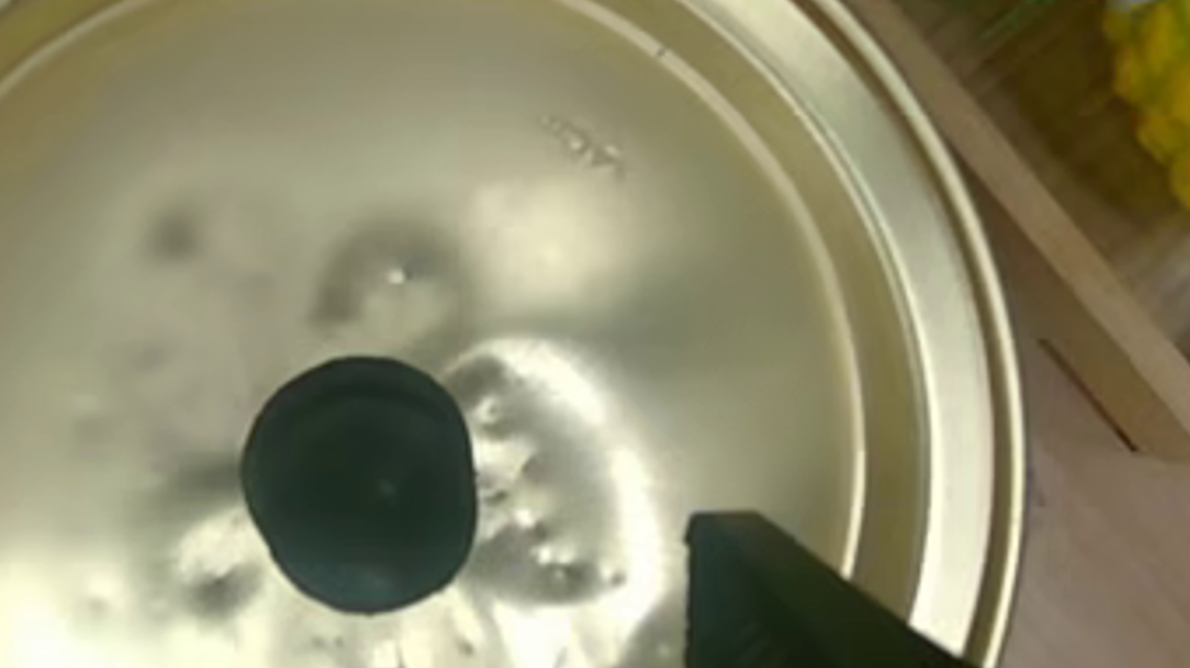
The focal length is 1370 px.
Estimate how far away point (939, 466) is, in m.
0.181
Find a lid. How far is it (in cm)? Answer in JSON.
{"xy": [43, 323], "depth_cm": 17.2}
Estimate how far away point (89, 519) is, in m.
0.170
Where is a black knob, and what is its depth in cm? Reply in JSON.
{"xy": [358, 480], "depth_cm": 14.5}
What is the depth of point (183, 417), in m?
0.170
